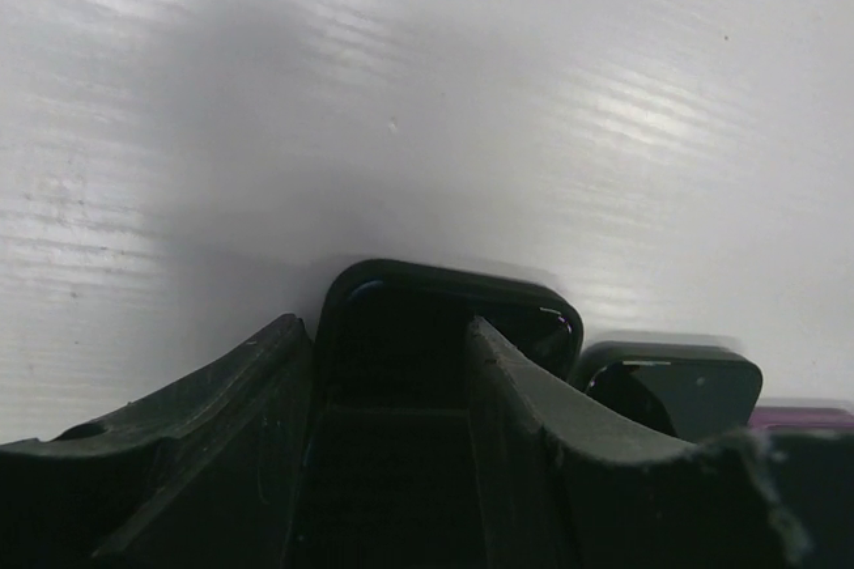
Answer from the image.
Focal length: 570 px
Q: Sideways move to line up with the purple phone, please. (Unit: mm) Number only. Positive means right.
A: 138
